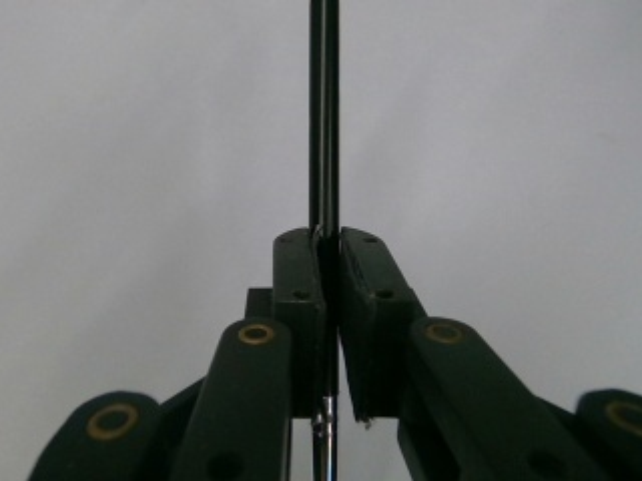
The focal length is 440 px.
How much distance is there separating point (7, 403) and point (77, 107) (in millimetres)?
129

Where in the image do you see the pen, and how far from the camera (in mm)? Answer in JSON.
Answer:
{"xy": [324, 121], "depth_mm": 87}

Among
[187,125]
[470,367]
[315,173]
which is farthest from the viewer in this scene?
[187,125]

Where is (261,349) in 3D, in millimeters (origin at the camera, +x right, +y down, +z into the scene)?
(-9, 17, 68)

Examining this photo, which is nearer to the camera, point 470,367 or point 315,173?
point 470,367

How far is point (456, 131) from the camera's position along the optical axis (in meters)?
0.191

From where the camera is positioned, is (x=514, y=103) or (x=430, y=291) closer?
(x=430, y=291)

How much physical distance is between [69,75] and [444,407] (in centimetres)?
21.4

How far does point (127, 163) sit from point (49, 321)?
7.3cm

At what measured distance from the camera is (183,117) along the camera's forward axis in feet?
0.620

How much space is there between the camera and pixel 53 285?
168 millimetres

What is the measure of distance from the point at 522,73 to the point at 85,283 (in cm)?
20.8

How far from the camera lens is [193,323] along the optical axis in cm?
16.6

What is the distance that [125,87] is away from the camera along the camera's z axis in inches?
7.56

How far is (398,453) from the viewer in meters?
0.156

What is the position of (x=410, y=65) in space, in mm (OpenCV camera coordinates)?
(39, -79, 199)

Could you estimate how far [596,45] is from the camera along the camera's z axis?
0.204 metres

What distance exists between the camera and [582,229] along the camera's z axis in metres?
0.181
